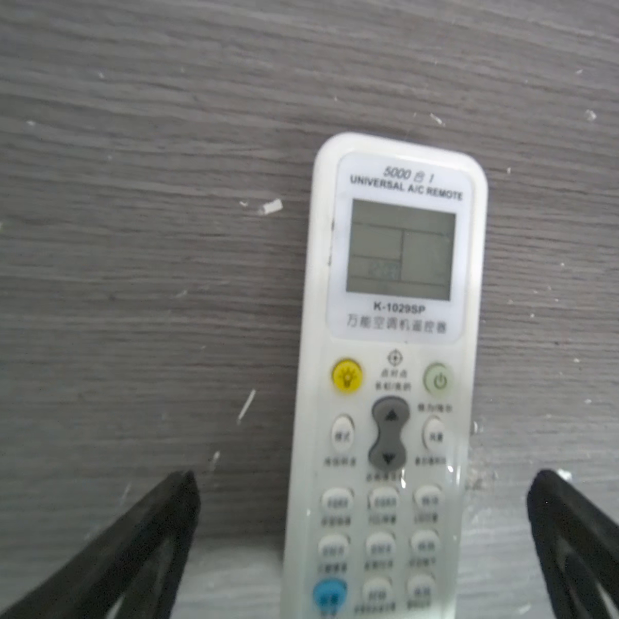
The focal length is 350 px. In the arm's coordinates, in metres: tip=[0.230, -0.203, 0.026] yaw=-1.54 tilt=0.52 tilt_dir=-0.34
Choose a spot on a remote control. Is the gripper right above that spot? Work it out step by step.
Remote control: pixel (387, 347)
Where the gripper would land: (355, 496)
Gap right in the picture ≈ 0.009 m
Gap up in the picture ≈ 0.038 m
Picture right, in the arm's axes = (cos(yaw), sin(yaw)) = (cos(-1.54), sin(-1.54)) = (0.031, -1.000)
Picture up, in the arm's axes = (-sin(yaw), cos(yaw)) = (1.000, 0.031)
Move = gap right × picture right + gap up × picture up = 0.009 × (0.031, -1.000) + 0.038 × (1.000, 0.031) = (0.038, -0.008) m
New position = tip + move = (0.230, -0.203) + (0.038, -0.008) = (0.268, -0.211) m
Distance to move = √(0.038² + (-0.008)²) = 0.039 m
Lined up (within 0.02 m)? 0.039 ≥ 0.02, so no
